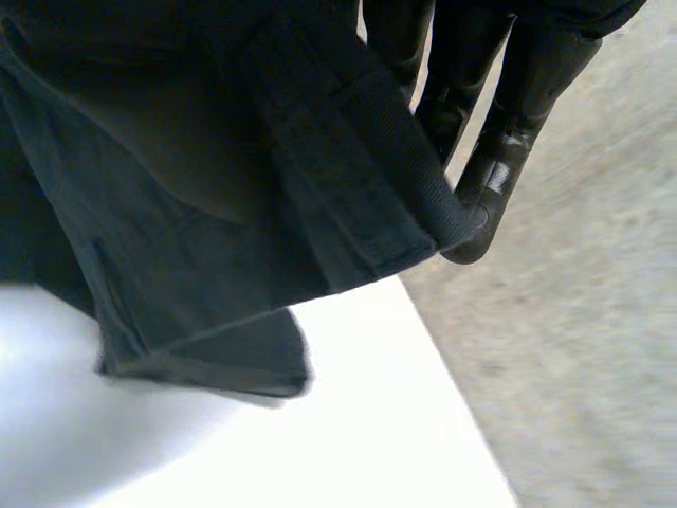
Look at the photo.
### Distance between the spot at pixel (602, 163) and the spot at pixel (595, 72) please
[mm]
141 millimeters

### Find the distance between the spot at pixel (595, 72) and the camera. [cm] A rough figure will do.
62 centimeters

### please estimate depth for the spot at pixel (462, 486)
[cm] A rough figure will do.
55 centimeters

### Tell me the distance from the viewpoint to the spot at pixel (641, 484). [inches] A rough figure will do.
22 inches

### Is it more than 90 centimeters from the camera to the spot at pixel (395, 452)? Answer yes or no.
no

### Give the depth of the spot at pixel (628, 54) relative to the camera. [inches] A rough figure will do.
24 inches

